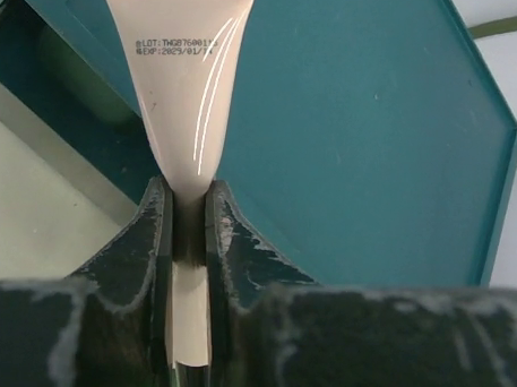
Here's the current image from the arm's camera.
jaw tips to the teal drawer box at (368, 106) forward along the gripper's axis: 9.6 centimetres.
tool tip to the beige squeeze tube at (187, 72) along axis: 0.9 centimetres.
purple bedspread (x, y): Not in the image.
